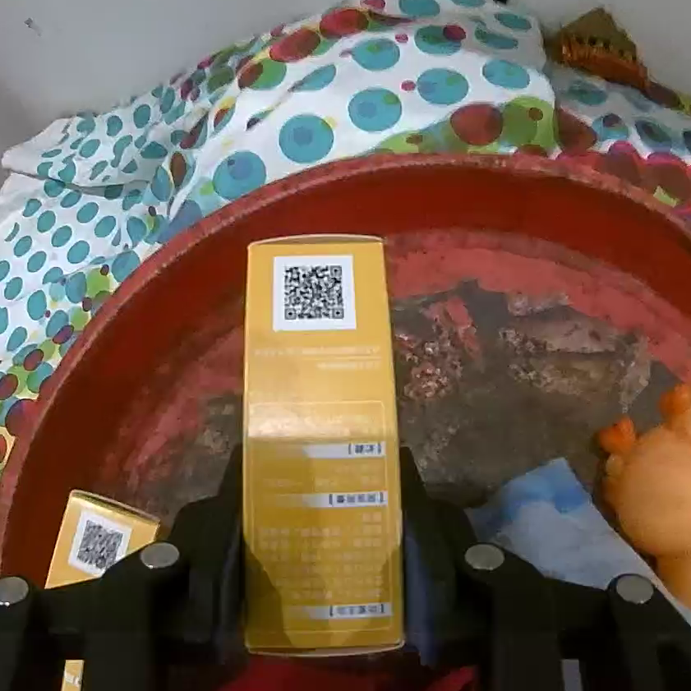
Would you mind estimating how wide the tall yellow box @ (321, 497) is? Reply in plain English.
The width of the tall yellow box @ (321, 497) is 0.029 m.
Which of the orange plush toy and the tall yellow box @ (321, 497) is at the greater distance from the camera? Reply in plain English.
When the orange plush toy and the tall yellow box @ (321, 497) are compared by camera distance, the farther is the orange plush toy.
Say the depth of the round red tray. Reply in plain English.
The round red tray lies at roughly 0.189 m from the camera.
